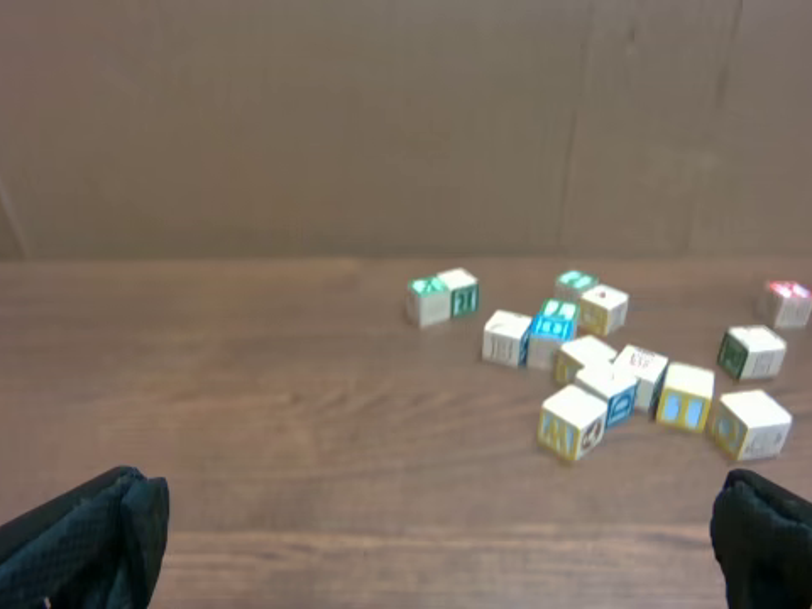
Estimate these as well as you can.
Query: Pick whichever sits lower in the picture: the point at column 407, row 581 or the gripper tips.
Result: the point at column 407, row 581
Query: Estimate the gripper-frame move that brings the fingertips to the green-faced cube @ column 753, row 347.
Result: 24.6 cm right, 13.3 cm down and 27.8 cm forward
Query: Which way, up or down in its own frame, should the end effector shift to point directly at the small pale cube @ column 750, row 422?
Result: down
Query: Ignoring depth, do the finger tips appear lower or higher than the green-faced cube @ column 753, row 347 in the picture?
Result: lower
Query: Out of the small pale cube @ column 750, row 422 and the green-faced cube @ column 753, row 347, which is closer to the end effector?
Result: the small pale cube
